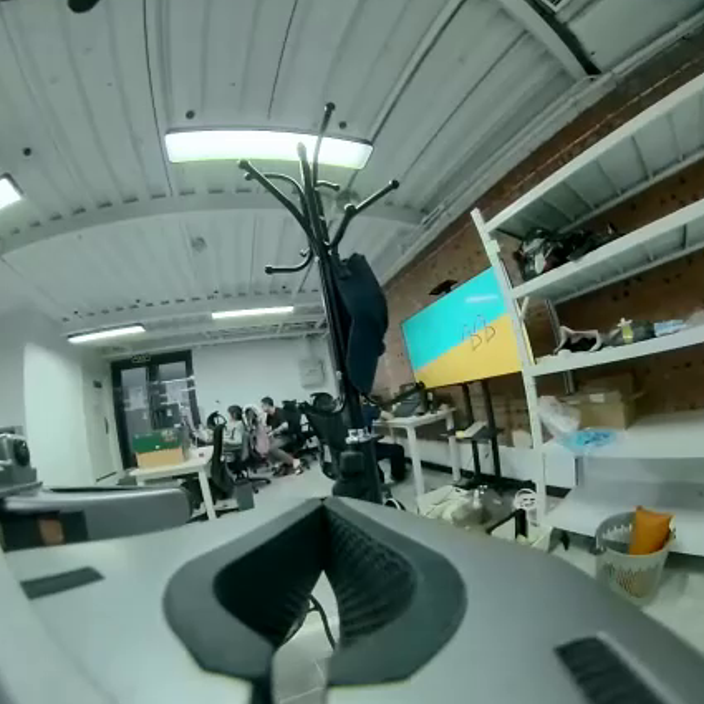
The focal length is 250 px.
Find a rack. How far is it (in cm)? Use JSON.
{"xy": [327, 269], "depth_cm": 47.9}
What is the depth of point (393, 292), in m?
3.09
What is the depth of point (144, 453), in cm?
159.5
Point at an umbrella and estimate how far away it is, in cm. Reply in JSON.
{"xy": [358, 313], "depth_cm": 41.8}
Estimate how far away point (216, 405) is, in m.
4.25
